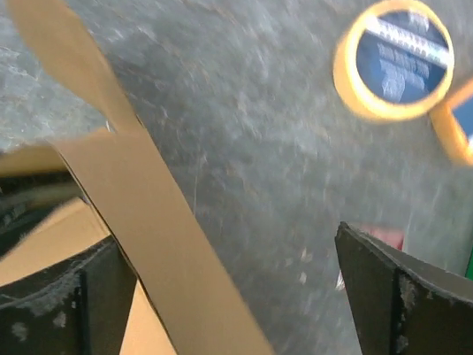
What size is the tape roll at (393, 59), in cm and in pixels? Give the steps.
True size: about 11.0 cm
Opposite edges: (354, 22), (435, 104)
Apparent size = sqrt((435 - 354)^2 + (104 - 22)^2) = 115 px
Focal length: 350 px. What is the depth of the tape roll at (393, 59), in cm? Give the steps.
Distance from the camera = focal length * true size / apparent size = 350 * 11.0 / 115 = 33.5 cm
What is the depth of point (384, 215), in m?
0.37
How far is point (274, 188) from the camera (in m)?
0.36
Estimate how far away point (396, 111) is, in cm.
32.6
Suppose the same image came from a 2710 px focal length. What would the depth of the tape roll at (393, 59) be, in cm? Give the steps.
Distance from the camera = focal length * true size / apparent size = 2710 * 11.0 / 115 = 259.2 cm
